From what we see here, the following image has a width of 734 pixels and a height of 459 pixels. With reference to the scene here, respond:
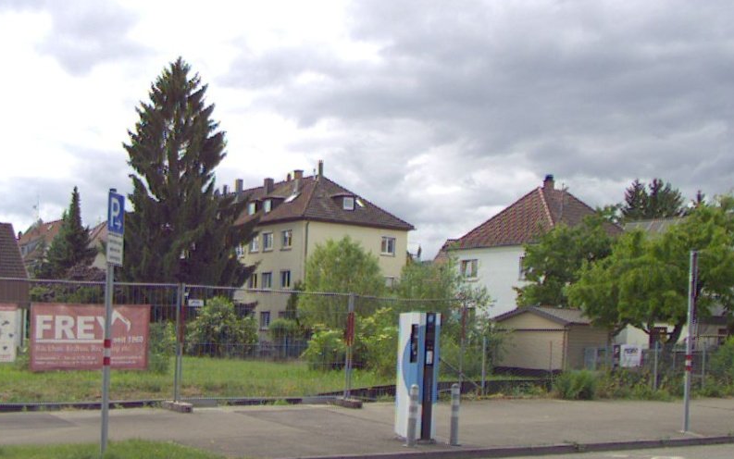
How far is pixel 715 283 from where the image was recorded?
34738 mm

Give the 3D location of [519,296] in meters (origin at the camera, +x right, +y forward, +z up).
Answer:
(6.77, 44.23, -3.03)

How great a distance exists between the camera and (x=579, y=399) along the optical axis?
19498 millimetres

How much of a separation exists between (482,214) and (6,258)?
29714 millimetres

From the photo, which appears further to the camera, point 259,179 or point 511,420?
point 259,179

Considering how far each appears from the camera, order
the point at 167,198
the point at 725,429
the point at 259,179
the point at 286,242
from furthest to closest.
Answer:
the point at 259,179
the point at 286,242
the point at 167,198
the point at 725,429

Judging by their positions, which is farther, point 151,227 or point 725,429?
point 151,227

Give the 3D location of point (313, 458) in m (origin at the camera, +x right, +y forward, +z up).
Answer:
(-0.62, 10.68, -2.59)

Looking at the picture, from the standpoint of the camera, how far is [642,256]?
113 ft

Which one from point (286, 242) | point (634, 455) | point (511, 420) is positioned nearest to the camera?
point (634, 455)

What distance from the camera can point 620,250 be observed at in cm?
3585

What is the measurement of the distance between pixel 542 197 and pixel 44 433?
160ft

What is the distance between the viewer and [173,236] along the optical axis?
58.6 metres

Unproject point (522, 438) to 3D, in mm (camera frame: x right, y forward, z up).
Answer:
(2123, 13190, -2803)

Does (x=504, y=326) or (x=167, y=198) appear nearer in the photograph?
(x=504, y=326)

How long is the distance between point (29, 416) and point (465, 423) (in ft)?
21.8

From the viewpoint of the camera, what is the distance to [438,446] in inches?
475

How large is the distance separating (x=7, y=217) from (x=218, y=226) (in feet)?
46.3

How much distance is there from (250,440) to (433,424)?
3832 millimetres

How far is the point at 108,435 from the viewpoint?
10470mm

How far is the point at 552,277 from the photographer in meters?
42.8

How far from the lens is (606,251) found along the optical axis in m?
37.1

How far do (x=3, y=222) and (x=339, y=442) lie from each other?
51.6 meters
